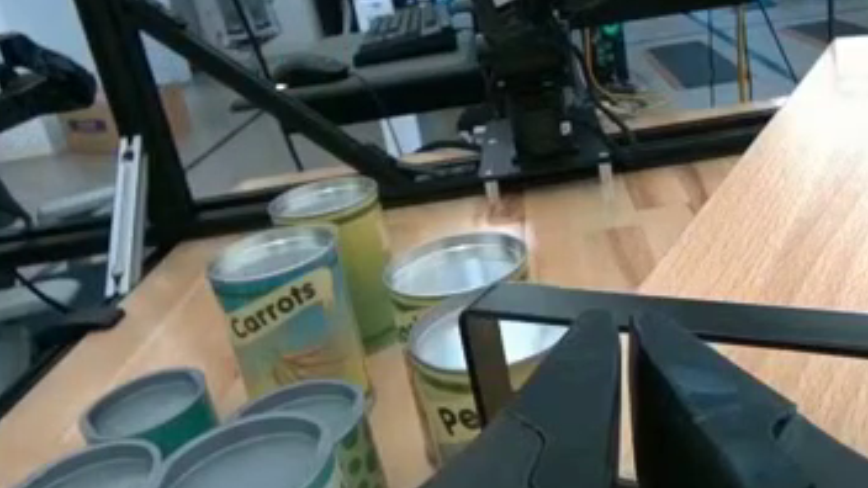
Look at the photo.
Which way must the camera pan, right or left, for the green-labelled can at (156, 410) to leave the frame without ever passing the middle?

right

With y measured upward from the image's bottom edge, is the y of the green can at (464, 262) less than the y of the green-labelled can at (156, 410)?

no

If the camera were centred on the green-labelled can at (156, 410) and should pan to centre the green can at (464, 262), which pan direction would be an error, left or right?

left

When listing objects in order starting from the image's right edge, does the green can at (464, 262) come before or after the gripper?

after

